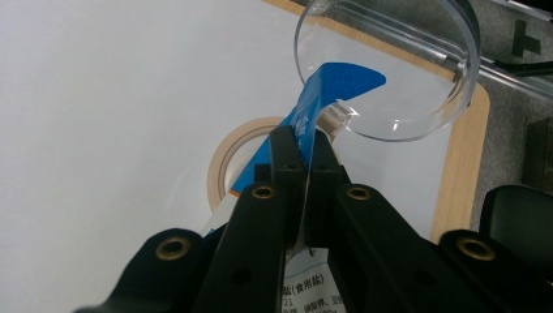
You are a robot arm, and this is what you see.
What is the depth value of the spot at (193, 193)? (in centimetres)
~24.4 centimetres
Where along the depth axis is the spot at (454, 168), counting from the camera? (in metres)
~0.299 metres
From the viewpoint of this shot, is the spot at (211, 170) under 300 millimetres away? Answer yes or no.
yes
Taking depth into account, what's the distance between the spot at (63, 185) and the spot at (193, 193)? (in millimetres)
~105 millimetres
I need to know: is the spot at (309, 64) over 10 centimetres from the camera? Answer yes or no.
yes
